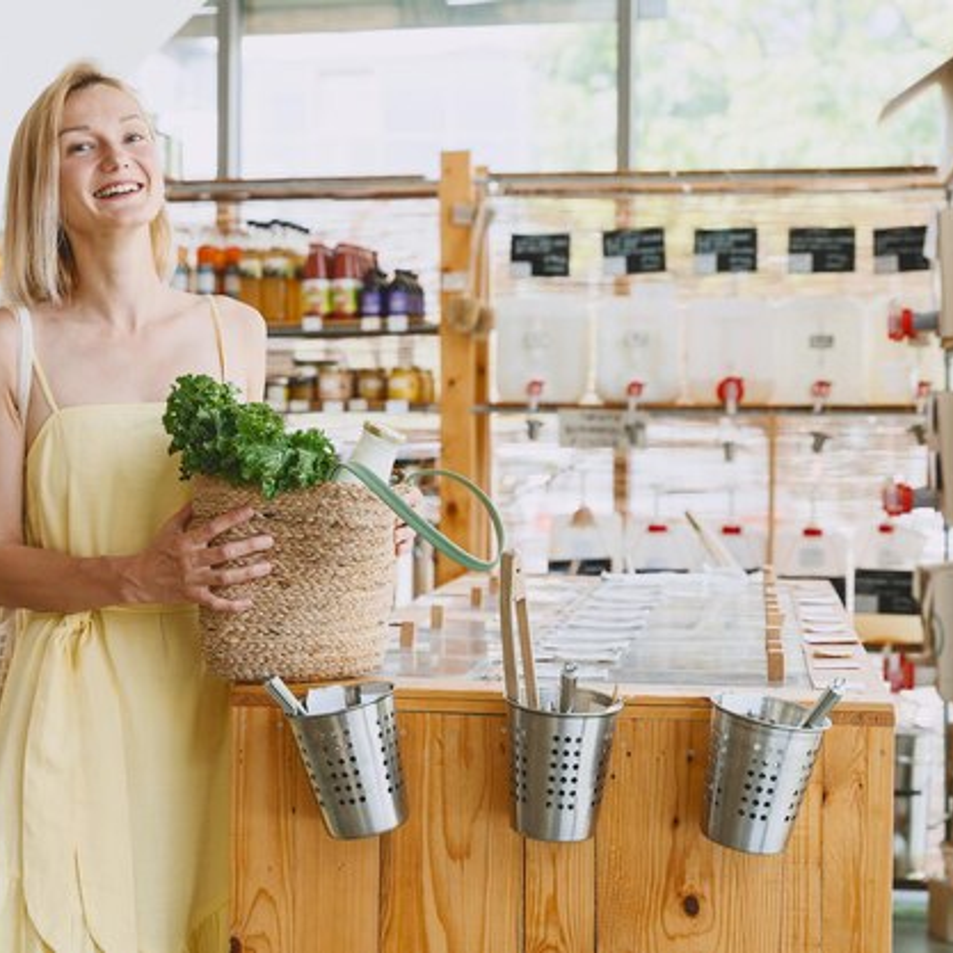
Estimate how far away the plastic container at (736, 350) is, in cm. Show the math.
Edge pixels: (745, 297), (746, 401)
True span ~ 30.2 cm
Apparent span = sqrt((746 - 745)**2 + (401 - 297)**2) = 104 px
Focal length ~ 1890 px
Distance = focal length * true span / apparent span = 1890 * 30.2 / 104 = 548.8 cm
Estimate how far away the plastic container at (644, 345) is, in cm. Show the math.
Edge pixels: (641, 288), (641, 400)
True span ~ 32.7 cm
Apparent span = 400 - 288 = 112 px
Distance = focal length * true span / apparent span = 1890 * 32.7 / 112 = 551.8 cm
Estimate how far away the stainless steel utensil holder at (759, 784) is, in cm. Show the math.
Edge pixels: (766, 695), (766, 855)
True span ~ 15.7 cm
Apparent span = 855 - 695 = 160 px
Distance = focal length * true span / apparent span = 1890 * 15.7 / 160 = 185.5 cm
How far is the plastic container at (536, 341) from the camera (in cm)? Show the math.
Edge pixels: (545, 293), (545, 402)
True span ~ 32.4 cm
Apparent span = 402 - 293 = 109 px
Distance = focal length * true span / apparent span = 1890 * 32.4 / 109 = 561.8 cm
